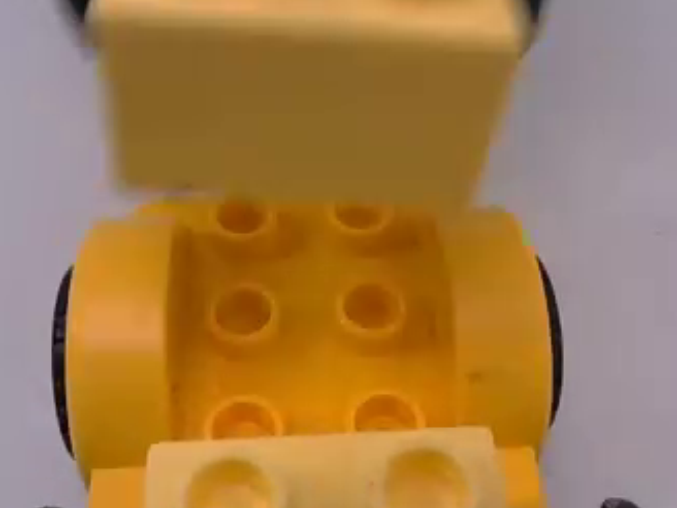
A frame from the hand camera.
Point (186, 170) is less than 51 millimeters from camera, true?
no
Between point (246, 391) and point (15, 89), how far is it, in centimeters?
10.0 centimeters
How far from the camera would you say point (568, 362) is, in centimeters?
12.7 centimeters
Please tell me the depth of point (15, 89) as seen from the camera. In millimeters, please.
161 millimeters
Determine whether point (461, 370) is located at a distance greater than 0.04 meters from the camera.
yes
